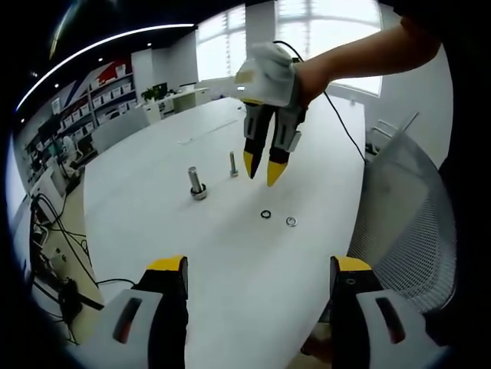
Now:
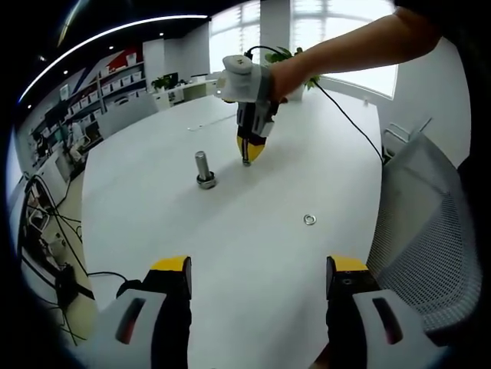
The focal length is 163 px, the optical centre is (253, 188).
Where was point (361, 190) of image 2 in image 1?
[342, 191]
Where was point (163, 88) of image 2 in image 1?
[152, 98]
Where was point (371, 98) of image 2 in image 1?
[358, 97]
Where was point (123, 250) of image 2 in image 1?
[128, 259]
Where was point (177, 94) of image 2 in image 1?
[167, 104]
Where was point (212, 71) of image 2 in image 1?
[200, 80]
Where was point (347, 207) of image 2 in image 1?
[328, 209]
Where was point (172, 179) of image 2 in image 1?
[168, 192]
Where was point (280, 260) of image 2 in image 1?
[266, 258]
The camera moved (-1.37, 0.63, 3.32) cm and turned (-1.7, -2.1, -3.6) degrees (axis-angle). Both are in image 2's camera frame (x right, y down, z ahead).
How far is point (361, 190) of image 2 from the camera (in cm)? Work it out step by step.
Match in image 1: (342, 191)
Lens distortion: too large to triangulate
Depth: about 28.1 cm
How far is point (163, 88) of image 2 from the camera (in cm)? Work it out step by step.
Match in image 1: (152, 98)
Lens distortion: too large to triangulate
Depth: about 195.0 cm
